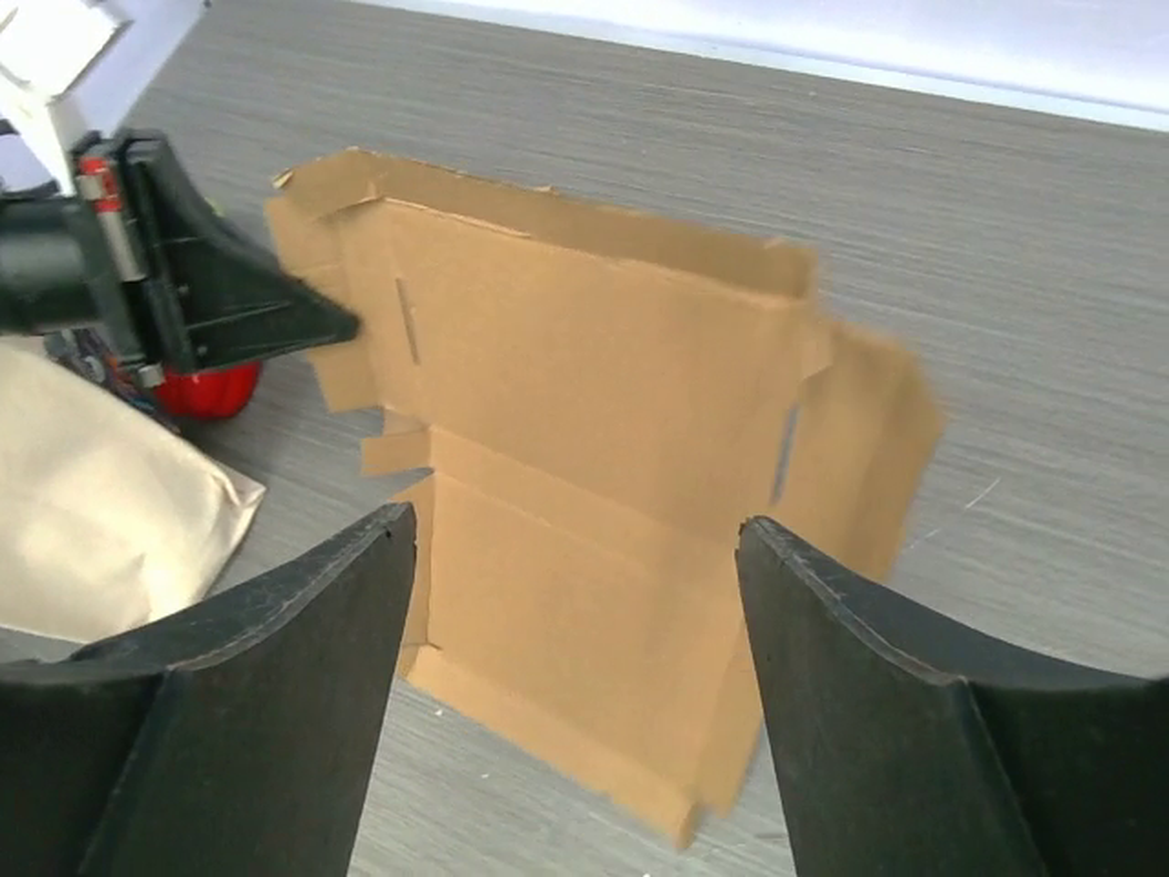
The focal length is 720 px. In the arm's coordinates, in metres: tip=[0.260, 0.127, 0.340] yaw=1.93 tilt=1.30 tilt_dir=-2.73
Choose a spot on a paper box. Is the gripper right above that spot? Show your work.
Paper box: pixel (598, 369)
Spot straight below the gripper: (674, 663)
Gap right in the picture ≈ -0.020 m
Gap up in the picture ≈ 0.113 m
Picture right, in the arm's axes = (cos(yaw), sin(yaw)) = (cos(1.93), sin(1.93)) = (-0.352, 0.936)
Picture up, in the arm's axes = (-sin(yaw), cos(yaw)) = (-0.936, -0.352)
Move = gap right · picture right + gap up · picture up = -0.020 · (-0.352, 0.936) + 0.113 · (-0.936, -0.352) = (-0.099, -0.058) m
Target = tip + move = (0.260, 0.127) + (-0.099, -0.058) = (0.161, 0.069) m
Length of the move = √((-0.099)² + (-0.058)²) = 0.115 m
Lined up (within 0.02 m)? 0.115 ≥ 0.02, so no
